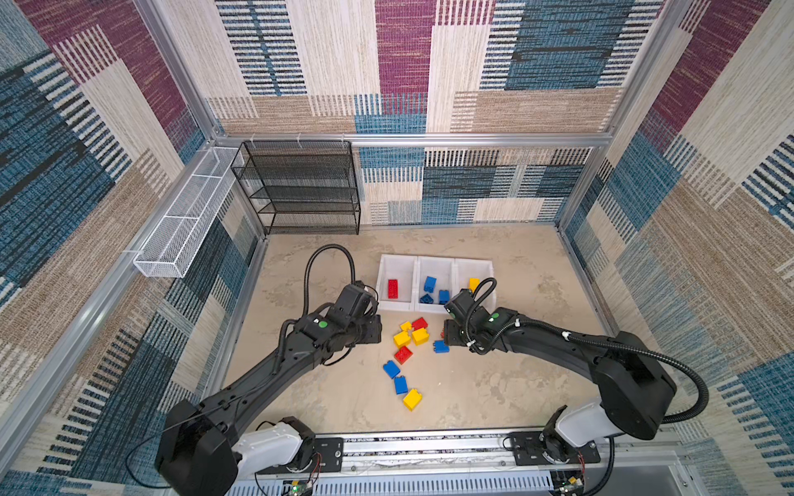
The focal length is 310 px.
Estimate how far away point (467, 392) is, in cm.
84.5
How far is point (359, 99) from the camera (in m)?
0.88
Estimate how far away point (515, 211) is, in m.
1.23
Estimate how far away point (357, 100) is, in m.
0.88
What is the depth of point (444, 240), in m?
1.19
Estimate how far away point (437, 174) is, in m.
1.09
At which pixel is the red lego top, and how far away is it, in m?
(420, 323), 0.957 m
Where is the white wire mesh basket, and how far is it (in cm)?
(171, 251), 71.2 cm
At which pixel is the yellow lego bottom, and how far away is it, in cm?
(413, 399), 81.0 cm
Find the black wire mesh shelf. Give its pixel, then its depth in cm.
(291, 187), 111.3 cm
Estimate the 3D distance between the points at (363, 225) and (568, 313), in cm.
78.4
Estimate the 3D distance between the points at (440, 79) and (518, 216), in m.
0.62
